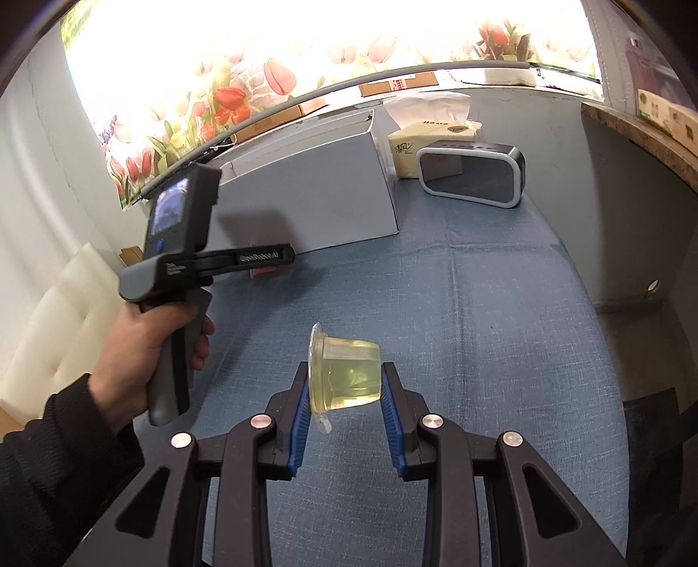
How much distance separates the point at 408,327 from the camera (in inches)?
7.98

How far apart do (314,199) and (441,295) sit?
16.3cm

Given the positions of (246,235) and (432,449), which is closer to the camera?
(432,449)

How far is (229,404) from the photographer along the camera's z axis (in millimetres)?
203

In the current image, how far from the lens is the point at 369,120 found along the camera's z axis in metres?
0.359

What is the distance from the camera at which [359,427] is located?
0.161 metres

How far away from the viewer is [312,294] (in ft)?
0.875

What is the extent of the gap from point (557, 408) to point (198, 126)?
0.814 m

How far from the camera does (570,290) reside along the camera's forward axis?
16.7 centimetres

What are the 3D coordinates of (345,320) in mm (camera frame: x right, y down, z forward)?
(1, 17, 229)

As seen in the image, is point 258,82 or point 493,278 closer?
point 493,278

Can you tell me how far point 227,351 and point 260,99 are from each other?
54.7 centimetres

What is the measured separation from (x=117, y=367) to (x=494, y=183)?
0.396 meters

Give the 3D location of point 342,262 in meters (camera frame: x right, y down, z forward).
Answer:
(-0.002, -0.042, 0.287)

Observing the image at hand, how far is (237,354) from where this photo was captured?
241mm

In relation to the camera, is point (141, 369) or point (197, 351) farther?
point (197, 351)

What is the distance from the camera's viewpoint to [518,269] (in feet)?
0.662

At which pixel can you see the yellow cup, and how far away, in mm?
(345, 375), 118 mm
